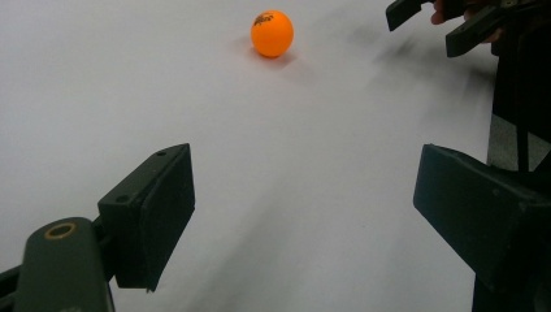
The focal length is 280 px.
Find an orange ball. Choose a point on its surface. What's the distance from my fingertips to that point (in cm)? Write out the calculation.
Where the fingertips would meet: at (300, 161), depth: about 11.2 cm
Orange ball: at (272, 33), depth: about 24.6 cm
Forward = object depth - fingertip depth = 24.6 - 11.2 = 13.4 cm
Right of the fingertips: about -1.3 cm
Down from the fingertips: about -10.9 cm
Straight-line distance = sqrt(forward^2 + right^2 + down^2) = sqrt(13.4^2 + (-1.3)^2 + (-10.9)^2) = 17.3 cm
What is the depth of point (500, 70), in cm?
34.1
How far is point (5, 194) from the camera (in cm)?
15.0
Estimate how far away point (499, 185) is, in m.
0.070
